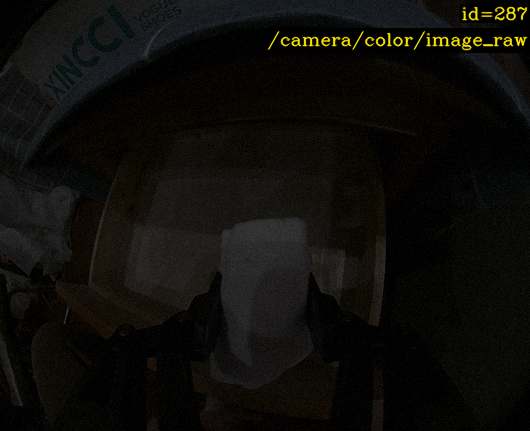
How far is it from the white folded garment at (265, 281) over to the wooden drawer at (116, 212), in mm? 289 mm.
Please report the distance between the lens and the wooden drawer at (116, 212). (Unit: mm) 258 mm.
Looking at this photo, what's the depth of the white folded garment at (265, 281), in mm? 91 mm.
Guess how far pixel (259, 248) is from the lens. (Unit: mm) 97 mm.
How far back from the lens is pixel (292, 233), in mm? 101 mm.
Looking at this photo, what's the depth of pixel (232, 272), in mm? 96 mm.
